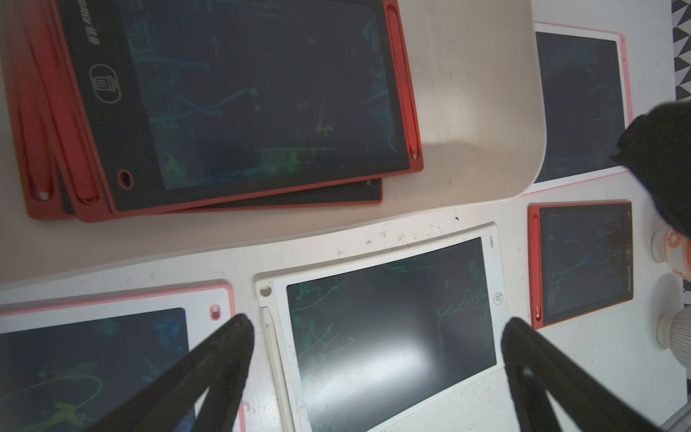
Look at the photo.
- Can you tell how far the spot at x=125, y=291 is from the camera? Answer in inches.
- 6.3 in
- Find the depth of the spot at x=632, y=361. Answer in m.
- 0.352 m
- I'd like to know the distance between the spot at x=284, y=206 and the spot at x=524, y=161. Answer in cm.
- 20.6 cm
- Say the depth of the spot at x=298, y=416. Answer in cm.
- 19.6 cm
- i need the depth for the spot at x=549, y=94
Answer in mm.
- 299 mm
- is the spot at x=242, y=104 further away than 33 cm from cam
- nope
